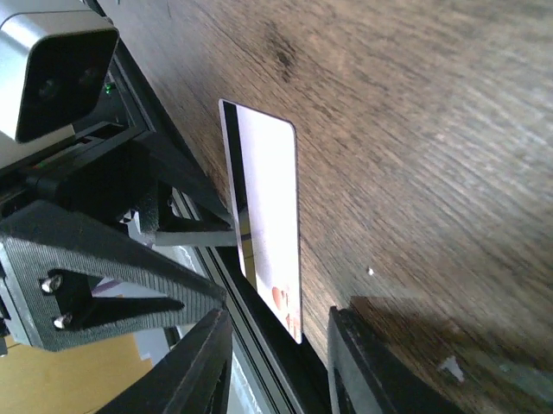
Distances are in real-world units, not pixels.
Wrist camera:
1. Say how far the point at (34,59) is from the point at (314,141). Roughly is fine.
87 millimetres
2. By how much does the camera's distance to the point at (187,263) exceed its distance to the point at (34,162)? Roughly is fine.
140 millimetres
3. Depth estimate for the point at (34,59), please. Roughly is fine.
99 millimetres
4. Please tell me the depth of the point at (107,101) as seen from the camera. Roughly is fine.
331 millimetres
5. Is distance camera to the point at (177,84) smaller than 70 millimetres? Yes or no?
no
